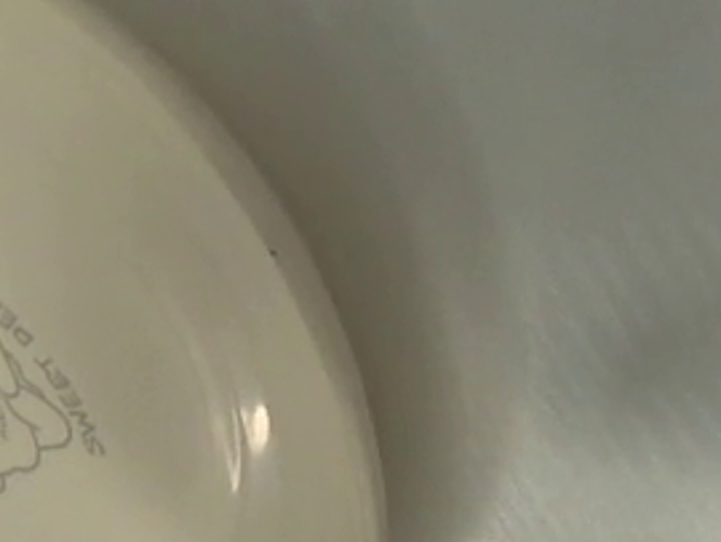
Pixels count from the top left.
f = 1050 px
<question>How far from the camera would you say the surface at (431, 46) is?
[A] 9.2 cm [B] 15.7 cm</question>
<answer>B</answer>
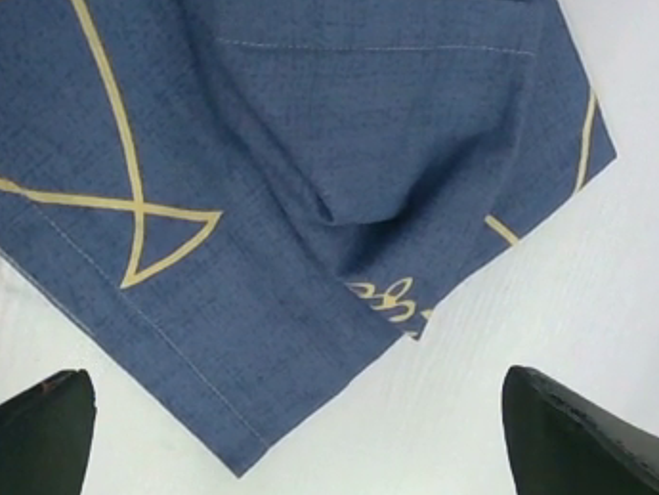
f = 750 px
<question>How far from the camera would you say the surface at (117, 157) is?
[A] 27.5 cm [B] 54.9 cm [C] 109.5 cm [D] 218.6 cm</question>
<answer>A</answer>
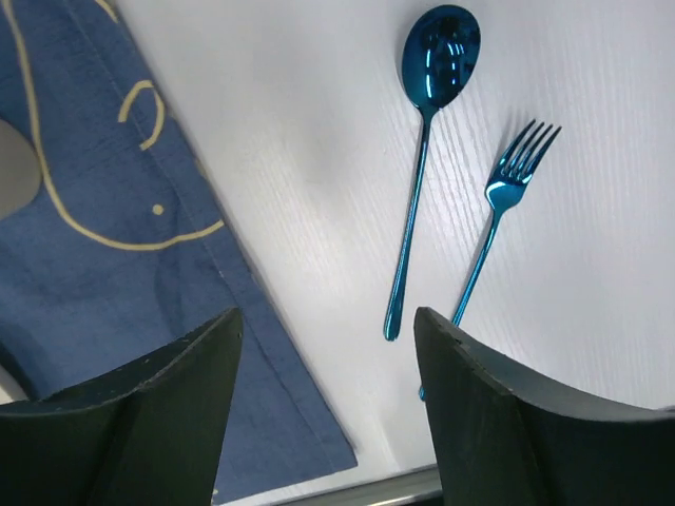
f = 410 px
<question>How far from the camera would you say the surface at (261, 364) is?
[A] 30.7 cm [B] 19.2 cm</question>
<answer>A</answer>
